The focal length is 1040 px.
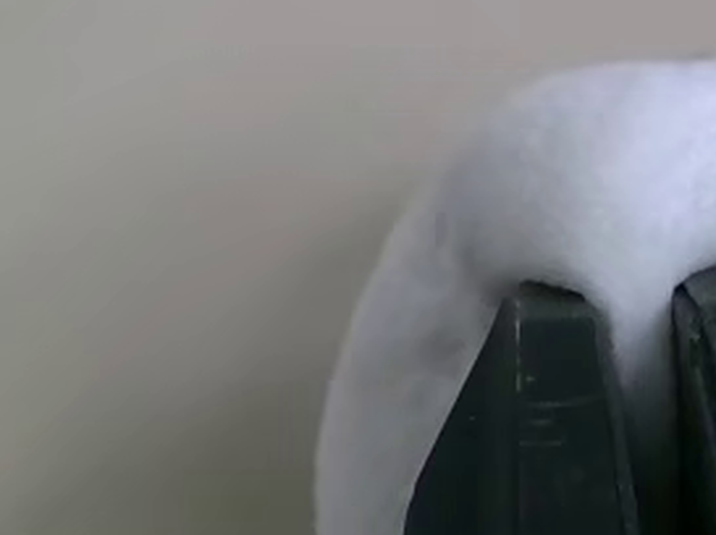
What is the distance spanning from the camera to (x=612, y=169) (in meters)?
0.09

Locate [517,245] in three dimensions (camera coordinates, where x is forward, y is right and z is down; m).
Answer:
(0.087, 0.014, -0.002)

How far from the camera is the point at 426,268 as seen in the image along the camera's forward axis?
3.86 inches

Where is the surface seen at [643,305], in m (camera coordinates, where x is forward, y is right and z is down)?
(0.081, 0.023, 0.003)

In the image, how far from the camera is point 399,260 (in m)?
0.10

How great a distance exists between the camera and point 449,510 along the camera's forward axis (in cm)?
6.4

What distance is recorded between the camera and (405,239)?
0.339ft

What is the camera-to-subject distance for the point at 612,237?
0.269ft

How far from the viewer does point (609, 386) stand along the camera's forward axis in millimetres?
70

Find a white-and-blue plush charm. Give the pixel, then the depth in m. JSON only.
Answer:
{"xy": [599, 198], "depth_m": 0.083}

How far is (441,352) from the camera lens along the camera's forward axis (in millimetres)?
97
